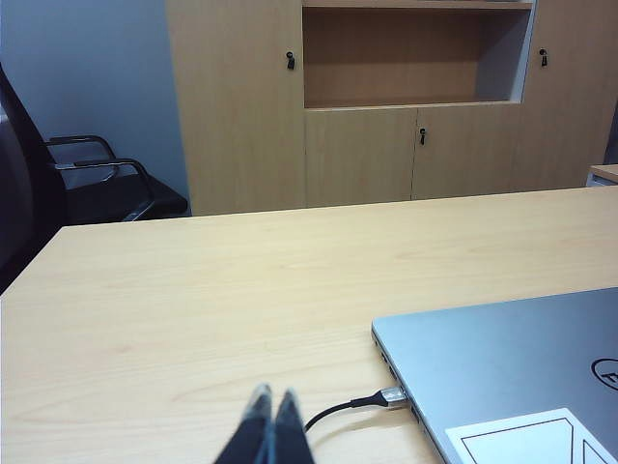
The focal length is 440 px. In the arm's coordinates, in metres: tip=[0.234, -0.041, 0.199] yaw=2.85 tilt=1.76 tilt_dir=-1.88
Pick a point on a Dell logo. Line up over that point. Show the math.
Dell logo: pixel (603, 367)
Spot straight below the gripper: below the picture
Error right in the picture ≈ 0.224 m
Error up in the picture ≈ 0.212 m
Picture right, in the arm's axes = (cos(yaw), sin(yaw)) = (cos(2.85), sin(2.85)) = (-0.958, 0.287)
Picture up, in the arm's axes = (-sin(yaw), cos(yaw)) = (-0.287, -0.958)
Move = error right × picture right + error up × picture up = 0.224 × (-0.958, 0.287) + 0.212 × (-0.287, -0.958) = (-0.275, -0.139) m
Goal = tip + move = (0.234, -0.041) + (-0.275, -0.139) = (-0.041, -0.180) m
Distance to move = √((-0.275)² + (-0.139)²) = 0.308 m
Lined up already (within 0.02 m)? 0.308 ≥ 0.02, so no
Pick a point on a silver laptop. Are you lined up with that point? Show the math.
Silver laptop: pixel (473, 364)
Spot straight below the gripper: below the picture
Error right in the picture ≈ 0.125 m
Error up in the picture ≈ 0.216 m
Picture right, in the arm's axes = (cos(yaw), sin(yaw)) = (cos(2.85), sin(2.85)) = (-0.958, 0.287)
Picture up, in the arm's axes = (-sin(yaw), cos(yaw)) = (-0.287, -0.958)
Move = error right × picture right + error up × picture up = 0.125 × (-0.958, 0.287) + 0.216 × (-0.287, -0.958) = (-0.182, -0.171) m
Goal = tip + move = (0.234, -0.041) + (-0.182, -0.171) = (0.052, -0.212) m
Distance to move = √((-0.182)² + (-0.171)²) = 0.250 m
Lined up (within 0.02 m)? 0.250 ≥ 0.02, so no
